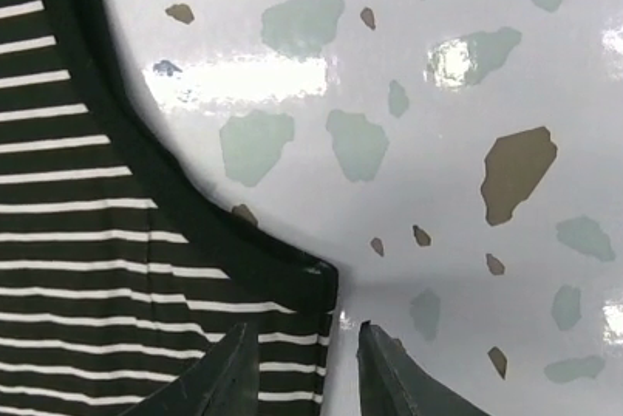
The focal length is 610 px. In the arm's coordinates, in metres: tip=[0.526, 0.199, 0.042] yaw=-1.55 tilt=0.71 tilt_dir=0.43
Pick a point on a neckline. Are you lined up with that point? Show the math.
Neckline: pixel (280, 274)
Going straight down, the gripper lands at: (330, 313)
Gap right in the picture ~ -0.014 m
Gap up in the picture ~ 0.010 m
Picture right, in the arm's axes = (cos(yaw), sin(yaw)) = (cos(-1.55), sin(-1.55)) = (0.021, -1.000)
Picture up, in the arm's axes = (-sin(yaw), cos(yaw)) = (1.000, 0.021)
Move = gap right * picture right + gap up * picture up = -0.014 * (0.021, -1.000) + 0.010 * (1.000, 0.021) = (0.010, 0.014) m
Goal = tip + move = (0.526, 0.199) + (0.010, 0.014) = (0.536, 0.213) m
Distance to move = sqrt(0.010**2 + 0.014**2) = 0.017 m
Lined up (within 0.02 m)? 0.017 < 0.02, so yes
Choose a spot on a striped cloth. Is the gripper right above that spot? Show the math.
Striped cloth: pixel (19, 266)
Going straight down, the gripper lands at: (330, 313)
Gap right in the picture ~ -0.109 m
Gap up in the picture ~ 0.004 m
Picture right, in the arm's axes = (cos(yaw), sin(yaw)) = (cos(-1.55), sin(-1.55)) = (0.021, -1.000)
Picture up, in the arm's axes = (-sin(yaw), cos(yaw)) = (1.000, 0.021)
Move = gap right * picture right + gap up * picture up = -0.109 * (0.021, -1.000) + 0.004 * (1.000, 0.021) = (0.002, 0.109) m
Goal = tip + move = (0.526, 0.199) + (0.002, 0.109) = (0.528, 0.308) m
Distance to move = sqrt(0.002**2 + 0.109**2) = 0.109 m
Lined up (within 0.02 m)? 0.109 >= 0.02, so no
